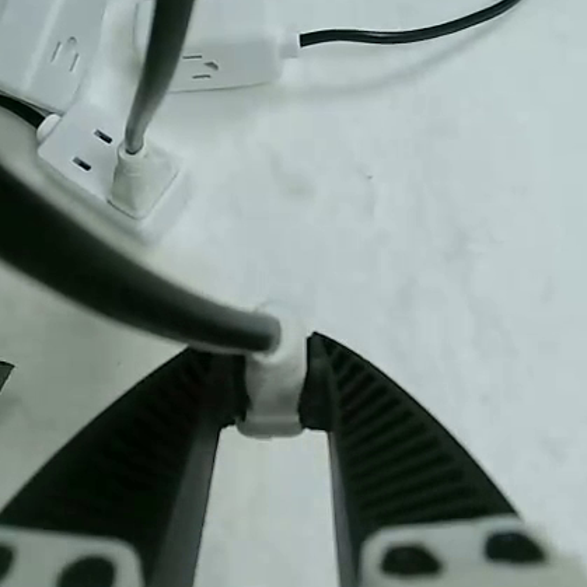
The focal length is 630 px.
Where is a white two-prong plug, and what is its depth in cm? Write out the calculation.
Pixel: (140, 191)
Edge pixels: (42, 124), (180, 213)
Size in pixels = √((180 − 42)² + (213 − 124)²) = 164 px
Actual size ≈ 5.9 cm
Distance = focal length × actual size ÷ size in pixels = 630 × 5.9 ÷ 164 = 22.7 cm
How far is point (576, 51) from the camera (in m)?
0.240
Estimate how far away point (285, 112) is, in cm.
23.9
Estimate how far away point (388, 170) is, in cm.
23.3
